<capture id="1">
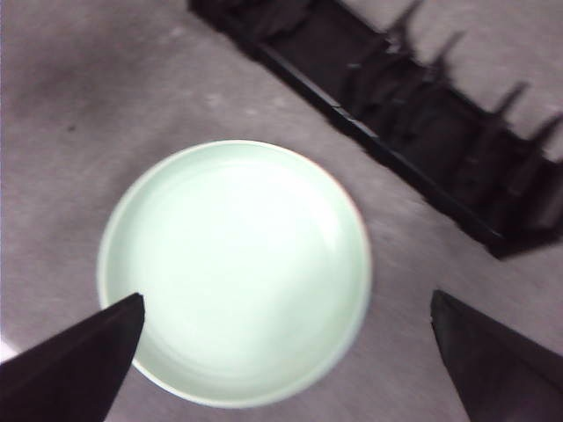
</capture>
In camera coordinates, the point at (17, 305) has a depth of 303 mm.
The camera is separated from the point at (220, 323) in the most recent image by 314 mm.
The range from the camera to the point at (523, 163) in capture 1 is 387 mm.
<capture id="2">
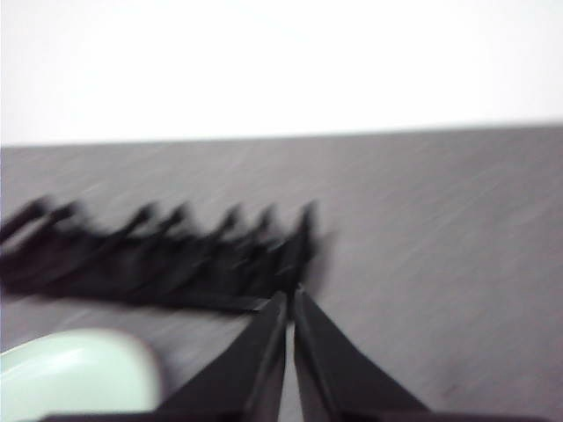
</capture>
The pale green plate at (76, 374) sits 391 mm from the camera.
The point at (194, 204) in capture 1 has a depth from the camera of 334 mm.
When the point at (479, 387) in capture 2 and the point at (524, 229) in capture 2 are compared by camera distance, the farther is the point at (524, 229) in capture 2.
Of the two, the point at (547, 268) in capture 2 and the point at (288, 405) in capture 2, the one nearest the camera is the point at (288, 405) in capture 2.
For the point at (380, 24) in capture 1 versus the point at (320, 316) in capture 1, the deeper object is the point at (380, 24) in capture 1.
